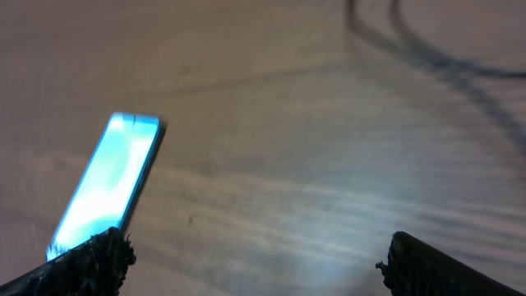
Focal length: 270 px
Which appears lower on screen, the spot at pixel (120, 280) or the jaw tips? The spot at pixel (120, 280) is lower in the 2D image.
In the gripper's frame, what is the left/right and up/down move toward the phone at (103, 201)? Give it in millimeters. Move the gripper 152 mm to the left and 82 mm down.
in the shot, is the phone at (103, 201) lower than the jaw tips No.
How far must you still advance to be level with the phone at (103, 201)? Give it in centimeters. Roughly 13.6 cm.
